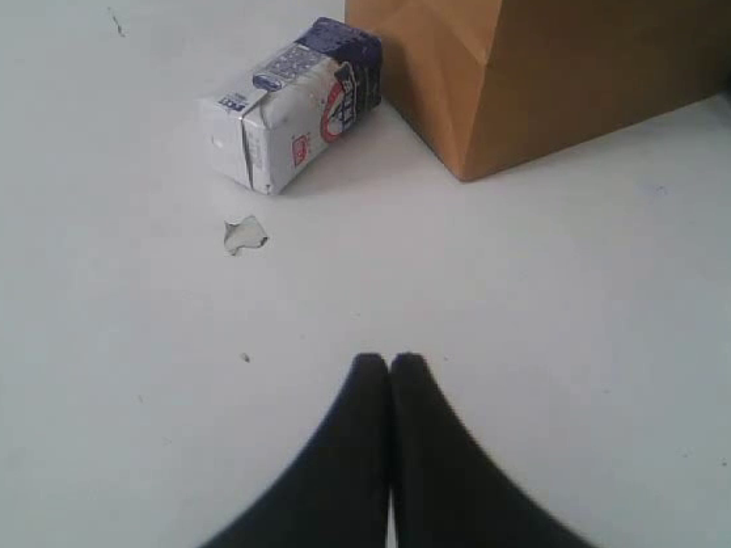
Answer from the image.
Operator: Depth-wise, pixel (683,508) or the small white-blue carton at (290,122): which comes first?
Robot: pixel (683,508)
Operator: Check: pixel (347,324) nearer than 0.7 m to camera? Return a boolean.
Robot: true
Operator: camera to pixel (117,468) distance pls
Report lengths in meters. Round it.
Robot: 0.23 m
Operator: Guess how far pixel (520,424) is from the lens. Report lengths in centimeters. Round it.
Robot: 25 cm
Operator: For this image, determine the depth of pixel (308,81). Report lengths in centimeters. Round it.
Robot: 31 cm
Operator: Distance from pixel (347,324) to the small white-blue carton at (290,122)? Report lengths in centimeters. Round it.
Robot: 10 cm
